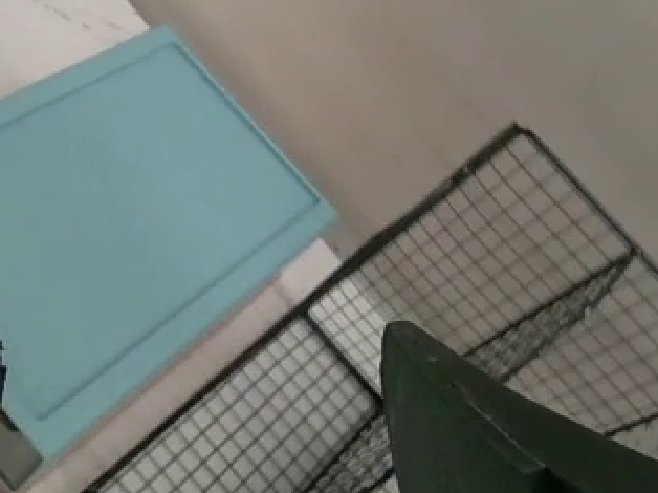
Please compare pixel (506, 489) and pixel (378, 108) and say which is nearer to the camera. pixel (506, 489)
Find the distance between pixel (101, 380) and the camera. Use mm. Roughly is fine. 370 mm
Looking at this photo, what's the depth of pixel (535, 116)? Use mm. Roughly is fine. 552 mm
